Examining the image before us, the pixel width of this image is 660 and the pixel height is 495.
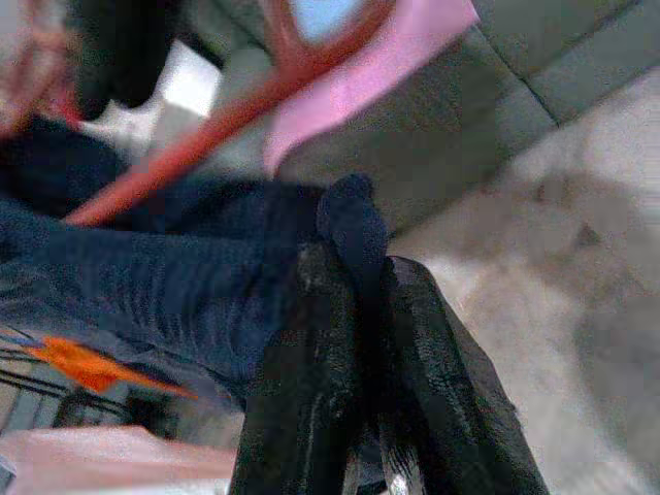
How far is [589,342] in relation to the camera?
2.321 ft

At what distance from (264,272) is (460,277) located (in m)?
0.90

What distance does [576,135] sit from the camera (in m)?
0.89

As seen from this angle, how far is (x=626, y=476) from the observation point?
0.60 meters

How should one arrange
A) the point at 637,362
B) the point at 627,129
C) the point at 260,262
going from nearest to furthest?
the point at 260,262
the point at 637,362
the point at 627,129

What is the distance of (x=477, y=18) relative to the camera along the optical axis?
2.141 ft

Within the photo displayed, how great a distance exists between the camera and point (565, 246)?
818 millimetres

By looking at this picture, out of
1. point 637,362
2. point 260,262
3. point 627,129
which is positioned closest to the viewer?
point 260,262

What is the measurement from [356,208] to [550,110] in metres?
0.94

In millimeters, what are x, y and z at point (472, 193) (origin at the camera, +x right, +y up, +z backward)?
(340, 134, -1017)

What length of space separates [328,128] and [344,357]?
2.654ft

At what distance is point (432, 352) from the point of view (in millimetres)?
61

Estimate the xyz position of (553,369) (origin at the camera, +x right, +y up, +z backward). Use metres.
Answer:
(0.386, -0.214, -0.731)

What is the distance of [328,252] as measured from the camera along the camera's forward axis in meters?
0.09

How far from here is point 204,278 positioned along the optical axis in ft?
0.41

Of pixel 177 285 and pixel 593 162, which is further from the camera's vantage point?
pixel 593 162

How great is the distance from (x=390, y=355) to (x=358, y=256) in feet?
0.07

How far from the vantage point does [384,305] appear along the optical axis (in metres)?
0.07

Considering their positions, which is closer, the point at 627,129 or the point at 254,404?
the point at 254,404

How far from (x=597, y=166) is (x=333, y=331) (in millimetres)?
962

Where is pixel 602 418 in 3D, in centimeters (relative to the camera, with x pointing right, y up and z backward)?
(41.9, -26.5, -64.6)

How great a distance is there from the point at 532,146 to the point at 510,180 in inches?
3.46
